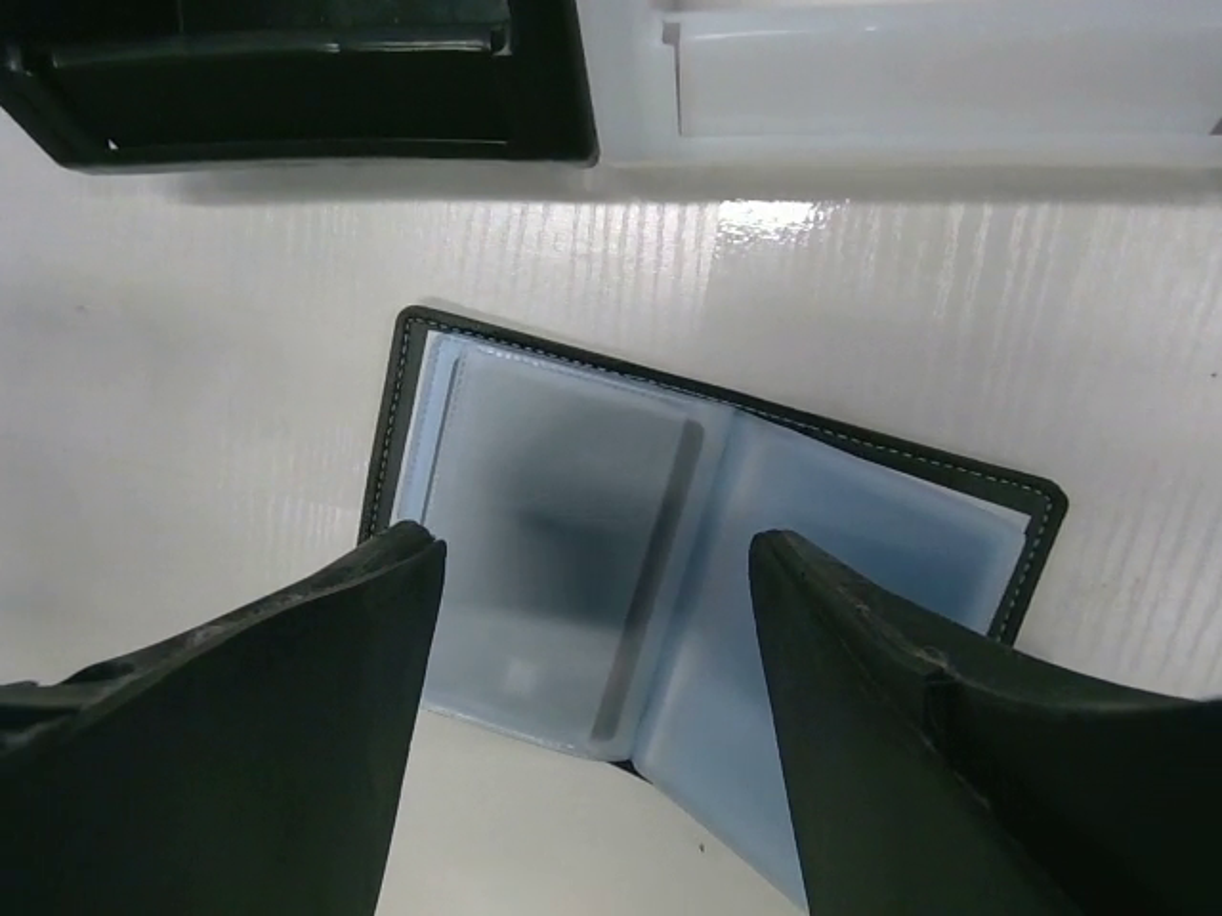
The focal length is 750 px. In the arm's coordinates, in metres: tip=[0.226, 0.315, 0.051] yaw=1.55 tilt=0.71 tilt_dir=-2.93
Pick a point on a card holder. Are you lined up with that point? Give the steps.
Card holder: pixel (600, 491)
Where the gripper would land if lowered vertically: (619, 507)
Offset right in the image ~ -0.004 m
Offset up in the image ~ 0.004 m
Image right, in the arm's axes = (cos(yaw), sin(yaw)) = (cos(1.55), sin(1.55)) = (0.021, 1.000)
Image up, in the arm's axes = (-sin(yaw), cos(yaw)) = (-1.000, 0.021)
Move = offset right * image right + offset up * image up = -0.004 * (0.021, 1.000) + 0.004 * (-1.000, 0.021) = (-0.004, -0.004) m
Goal = tip + move = (0.226, 0.315) + (-0.004, -0.004) = (0.222, 0.311) m
Distance to move = sqrt((-0.004)**2 + (-0.004)**2) = 0.006 m
Lined up (within 0.02 m)? 0.006 < 0.02, so yes
